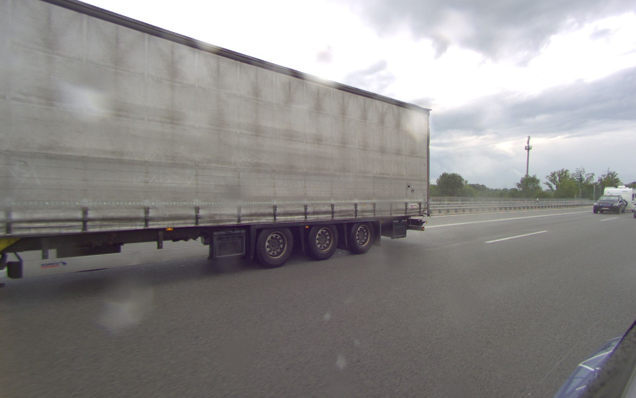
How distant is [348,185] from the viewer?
8102 mm

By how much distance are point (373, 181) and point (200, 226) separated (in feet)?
15.1

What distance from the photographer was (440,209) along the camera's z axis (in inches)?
1064

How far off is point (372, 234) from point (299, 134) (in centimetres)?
329

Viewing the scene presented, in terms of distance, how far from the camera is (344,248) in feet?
29.2

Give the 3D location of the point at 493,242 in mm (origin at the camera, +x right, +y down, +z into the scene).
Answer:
(5421, 1297, 10658)

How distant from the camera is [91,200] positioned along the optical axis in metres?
4.73

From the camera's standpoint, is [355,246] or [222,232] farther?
[355,246]

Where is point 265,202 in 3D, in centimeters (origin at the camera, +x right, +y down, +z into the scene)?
(-101, 7, 656)

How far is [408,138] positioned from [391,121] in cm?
87

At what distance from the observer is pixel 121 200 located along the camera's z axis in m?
4.97

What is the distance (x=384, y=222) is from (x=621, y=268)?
4.97 metres

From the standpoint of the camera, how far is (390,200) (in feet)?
30.0

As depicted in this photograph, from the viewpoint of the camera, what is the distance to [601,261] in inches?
303

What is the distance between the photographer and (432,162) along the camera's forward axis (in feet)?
34.7

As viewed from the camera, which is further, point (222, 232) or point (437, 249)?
point (437, 249)

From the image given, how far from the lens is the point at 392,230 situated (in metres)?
9.52

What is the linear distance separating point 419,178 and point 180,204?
271 inches

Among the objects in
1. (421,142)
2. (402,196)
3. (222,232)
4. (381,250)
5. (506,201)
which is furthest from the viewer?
(506,201)

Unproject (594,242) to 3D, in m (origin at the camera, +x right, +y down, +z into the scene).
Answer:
(8.60, 1.29, 10.75)

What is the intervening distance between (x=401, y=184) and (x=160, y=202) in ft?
20.8

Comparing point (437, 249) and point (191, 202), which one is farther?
point (437, 249)

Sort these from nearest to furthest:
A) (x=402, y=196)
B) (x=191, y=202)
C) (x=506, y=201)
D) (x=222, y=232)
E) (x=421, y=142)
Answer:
(x=191, y=202)
(x=222, y=232)
(x=402, y=196)
(x=421, y=142)
(x=506, y=201)
